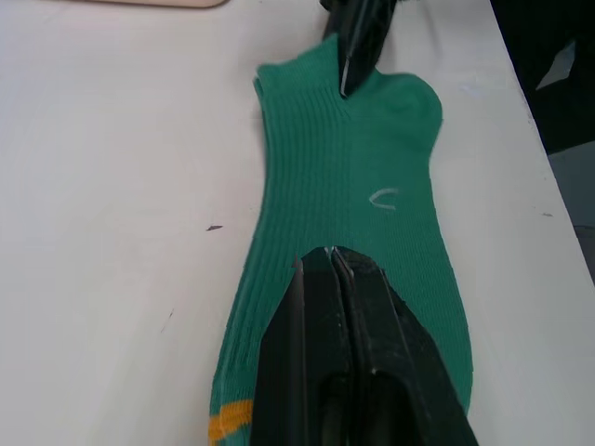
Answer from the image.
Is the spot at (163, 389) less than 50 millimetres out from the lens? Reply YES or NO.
NO.
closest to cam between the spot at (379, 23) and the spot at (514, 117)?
The spot at (379, 23).
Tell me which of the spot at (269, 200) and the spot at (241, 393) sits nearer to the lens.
The spot at (241, 393).
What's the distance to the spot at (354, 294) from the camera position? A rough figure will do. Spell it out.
Sixty-nine millimetres.
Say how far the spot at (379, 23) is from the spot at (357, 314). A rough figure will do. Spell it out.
One hundred sixty-five millimetres.
